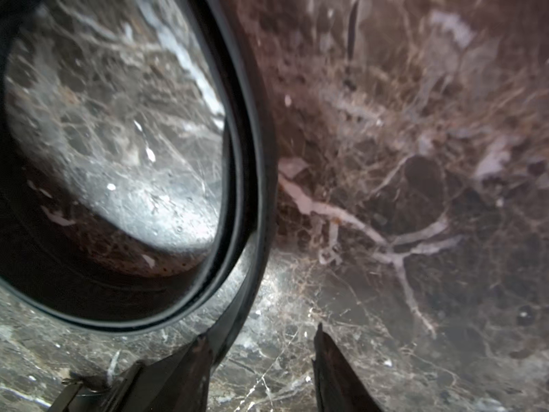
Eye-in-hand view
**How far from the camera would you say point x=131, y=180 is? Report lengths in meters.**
0.111

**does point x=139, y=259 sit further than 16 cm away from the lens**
No

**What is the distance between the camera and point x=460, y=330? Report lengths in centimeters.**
11.5

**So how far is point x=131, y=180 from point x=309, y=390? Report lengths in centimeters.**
14.9

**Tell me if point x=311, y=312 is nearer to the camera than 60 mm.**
No

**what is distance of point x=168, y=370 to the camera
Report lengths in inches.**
5.3

